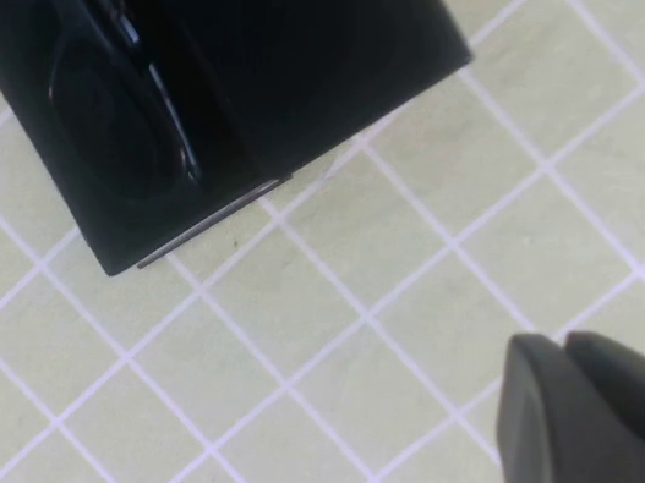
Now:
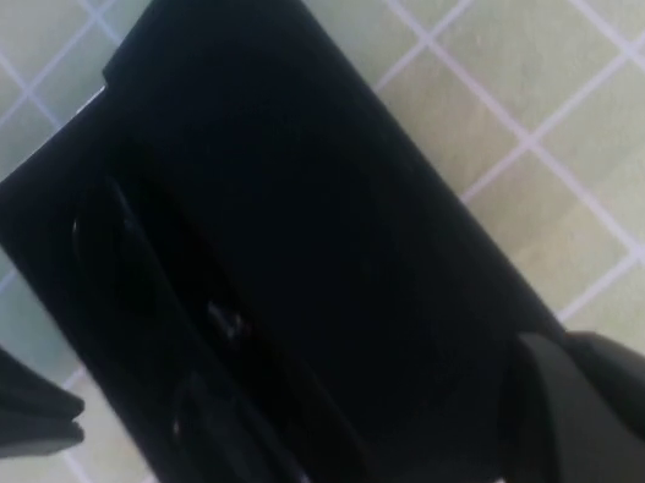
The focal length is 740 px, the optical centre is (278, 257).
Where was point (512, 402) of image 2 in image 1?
on the gripper
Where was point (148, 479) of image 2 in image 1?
[78, 233]
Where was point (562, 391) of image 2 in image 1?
on the gripper
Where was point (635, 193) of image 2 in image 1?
out of view
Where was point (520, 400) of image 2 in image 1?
on the gripper
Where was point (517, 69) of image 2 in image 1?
out of view
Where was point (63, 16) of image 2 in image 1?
out of view
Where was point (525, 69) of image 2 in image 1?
out of view
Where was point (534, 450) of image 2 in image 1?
on the gripper
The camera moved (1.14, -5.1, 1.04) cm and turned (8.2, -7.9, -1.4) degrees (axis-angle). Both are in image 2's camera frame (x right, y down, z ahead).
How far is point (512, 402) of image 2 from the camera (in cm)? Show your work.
Same point in image 1: it moves with the camera, so can't triangulate
Depth by eye ≈ 11.5 cm
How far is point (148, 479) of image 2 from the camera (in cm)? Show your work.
Same point in image 1: (78, 233)
Lens distortion: small
With the camera's turn undone = (78, 233) rotated by (-8.2, 7.9, 1.4) degrees = (183, 335)
Shift in y = 335 - 479 = -144 px
Pixels from centre = 335 - 257 = 78 px
Depth = (focal length × move down - pixels from centre × move ahead) / shift = (740 × (-5.1) - 78 × 1.04) / (-144) = (-3774 - 81.12) / (-144) = -3855.12 / (-144) = 26.8 cm
